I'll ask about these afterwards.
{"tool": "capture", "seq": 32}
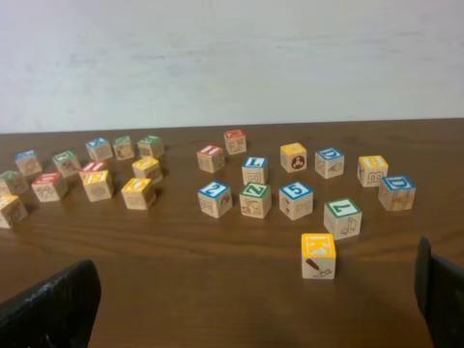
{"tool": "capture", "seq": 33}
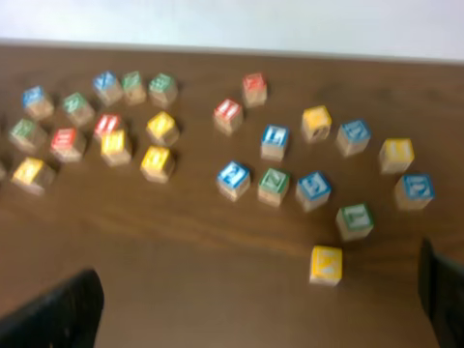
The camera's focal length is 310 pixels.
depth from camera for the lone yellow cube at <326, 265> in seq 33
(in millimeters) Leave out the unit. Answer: 325
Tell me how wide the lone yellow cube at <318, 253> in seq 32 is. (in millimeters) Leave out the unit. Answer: 30
